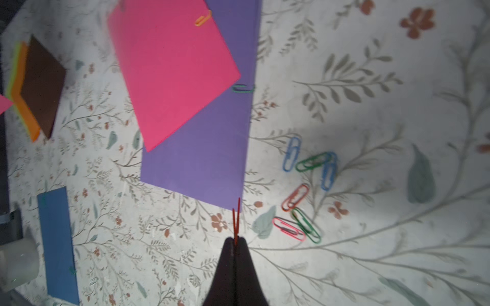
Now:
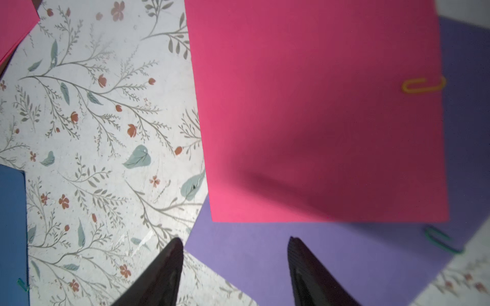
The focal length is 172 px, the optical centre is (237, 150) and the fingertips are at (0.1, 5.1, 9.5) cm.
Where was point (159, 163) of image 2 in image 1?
[120, 136]
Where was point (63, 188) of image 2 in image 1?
[83, 184]
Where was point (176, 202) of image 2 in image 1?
[132, 155]
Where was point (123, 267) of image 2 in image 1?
[117, 218]
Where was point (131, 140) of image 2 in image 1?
[107, 131]
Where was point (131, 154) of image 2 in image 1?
[109, 140]
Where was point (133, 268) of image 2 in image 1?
[122, 215]
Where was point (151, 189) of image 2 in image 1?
[120, 155]
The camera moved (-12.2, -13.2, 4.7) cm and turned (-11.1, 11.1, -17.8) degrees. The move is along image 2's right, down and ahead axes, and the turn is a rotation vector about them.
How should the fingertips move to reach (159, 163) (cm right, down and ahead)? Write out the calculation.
Match in image 1: (120, 136)
Lens distortion: small
With the camera's turn undone = (120, 136) rotated by (11.1, -11.1, 17.8) degrees = (72, 46)
Parallax in y = 46 - 163 = -117 px
Pixels from centre = 46 - 150 = -104 px
Depth = (focal length * move down - pixels from centre * move ahead) / parallax = (172 * (-13.2) - (-104) * 4.7) / (-117) = (-2270.4 - (-488.8)) / (-117) = -1781.6 / (-117) = 15.2 cm
Right of the camera = (x - centre x) * depth / focal length = (159 - 237) * 15.2 / 172 = -6.9 cm
Down from the camera = (y - centre y) * depth / focal length = (163 - 150) * 15.2 / 172 = 1.1 cm
From the fingertips = (right, down, depth) - fingertips = (-6.9, 1.1, 15.2) - (0.1, 5.1, 9.5) = (-7.0, -4.0, 5.7) cm
Would closing now pinch that exact spot? no
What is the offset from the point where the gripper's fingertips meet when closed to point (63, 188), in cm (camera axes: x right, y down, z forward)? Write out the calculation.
Match in image 1: (83, 184)
Lens distortion: small
With the camera's turn undone = (83, 184) rotated by (11.1, -11.1, 17.8) degrees = (9, 88)
Parallax in y = 88 - 188 = -100 px
Pixels from centre = 88 - 150 = -62 px
Depth = (focal length * move down - pixels from centre * move ahead) / parallax = (172 * (-13.2) - (-62) * 4.7) / (-100) = (-2270.4 - (-291.4)) / (-100) = -1979 / (-100) = 19.8 cm
Right of the camera ≈ -20.0 cm
Down from the camera ≈ 4.1 cm
From the fingertips = (right, down, depth) - fingertips = (-20.0, 4.1, 19.8) - (0.1, 5.1, 9.5) = (-20.1, -1.0, 10.3) cm
Would closing now pinch that exact spot? no
